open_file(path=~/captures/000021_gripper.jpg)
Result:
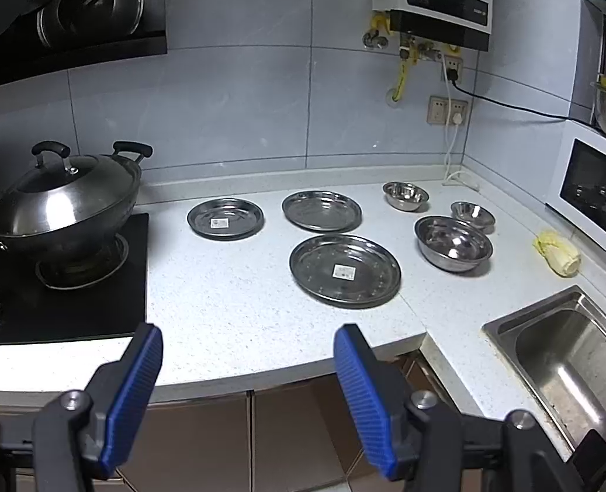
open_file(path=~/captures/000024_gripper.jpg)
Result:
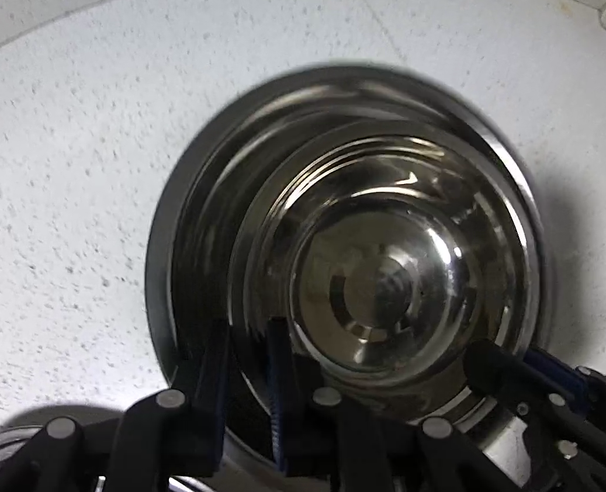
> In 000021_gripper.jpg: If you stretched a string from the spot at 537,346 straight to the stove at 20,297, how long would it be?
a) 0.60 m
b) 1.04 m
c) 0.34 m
b
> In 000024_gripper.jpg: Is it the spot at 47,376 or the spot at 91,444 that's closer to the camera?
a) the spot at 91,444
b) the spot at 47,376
a
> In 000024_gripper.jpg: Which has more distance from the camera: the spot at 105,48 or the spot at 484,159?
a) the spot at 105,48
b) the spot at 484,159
a
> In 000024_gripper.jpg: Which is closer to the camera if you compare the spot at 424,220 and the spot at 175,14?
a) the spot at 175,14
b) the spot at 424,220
b
